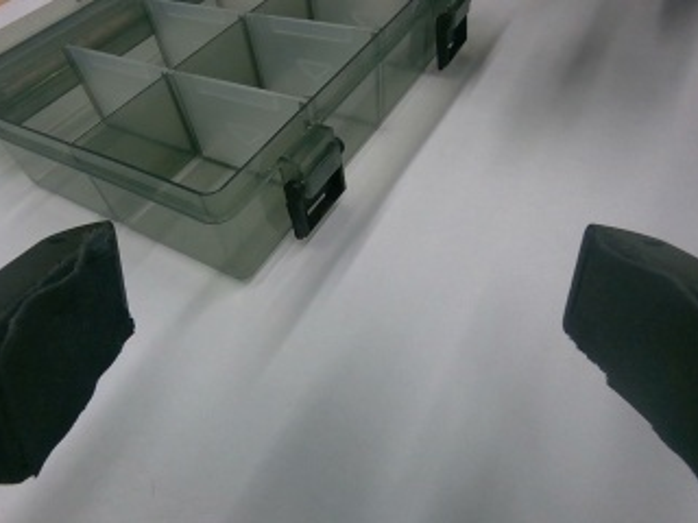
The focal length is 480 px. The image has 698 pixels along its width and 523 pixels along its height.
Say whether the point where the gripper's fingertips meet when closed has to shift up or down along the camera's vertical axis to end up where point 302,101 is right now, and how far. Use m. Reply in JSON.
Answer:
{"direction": "up", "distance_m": 0.053}

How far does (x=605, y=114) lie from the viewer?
20.3cm

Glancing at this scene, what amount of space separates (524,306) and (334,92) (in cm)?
9.1

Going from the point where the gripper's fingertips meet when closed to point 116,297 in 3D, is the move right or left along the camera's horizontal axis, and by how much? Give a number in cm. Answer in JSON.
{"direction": "left", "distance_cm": 4.3}

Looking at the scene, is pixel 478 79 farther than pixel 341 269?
Yes

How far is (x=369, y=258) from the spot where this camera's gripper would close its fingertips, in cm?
5.1

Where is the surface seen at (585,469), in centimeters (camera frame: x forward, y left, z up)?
(11.6, -5.6, -4.9)

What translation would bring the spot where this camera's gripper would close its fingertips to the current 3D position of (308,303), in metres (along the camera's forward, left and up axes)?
(0.040, 0.014, -0.012)

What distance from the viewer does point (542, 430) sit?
0.402ft

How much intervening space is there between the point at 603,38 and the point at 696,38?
0.039 m

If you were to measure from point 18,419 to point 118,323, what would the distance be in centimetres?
2.7

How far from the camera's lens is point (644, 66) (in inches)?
8.76

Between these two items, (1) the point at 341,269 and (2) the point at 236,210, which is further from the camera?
(1) the point at 341,269

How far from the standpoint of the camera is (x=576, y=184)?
0.584 ft

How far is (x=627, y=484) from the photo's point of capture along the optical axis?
114 mm

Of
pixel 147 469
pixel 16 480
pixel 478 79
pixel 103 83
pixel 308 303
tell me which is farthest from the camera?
pixel 478 79

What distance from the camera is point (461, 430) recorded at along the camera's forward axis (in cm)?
12.3

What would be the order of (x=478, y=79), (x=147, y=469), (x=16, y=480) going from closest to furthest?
(x=16, y=480), (x=147, y=469), (x=478, y=79)

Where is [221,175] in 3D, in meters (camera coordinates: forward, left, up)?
(0.194, 0.053, 0.036)

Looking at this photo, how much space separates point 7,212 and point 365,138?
157mm

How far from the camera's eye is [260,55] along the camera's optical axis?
209mm

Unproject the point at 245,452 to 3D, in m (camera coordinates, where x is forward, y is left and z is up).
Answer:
(0.123, 0.027, -0.050)

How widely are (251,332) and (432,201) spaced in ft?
0.268

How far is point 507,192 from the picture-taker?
177mm

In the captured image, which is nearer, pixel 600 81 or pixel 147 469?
pixel 147 469

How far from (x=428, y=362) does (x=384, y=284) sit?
3.0 cm

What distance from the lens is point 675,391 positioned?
0.073 meters
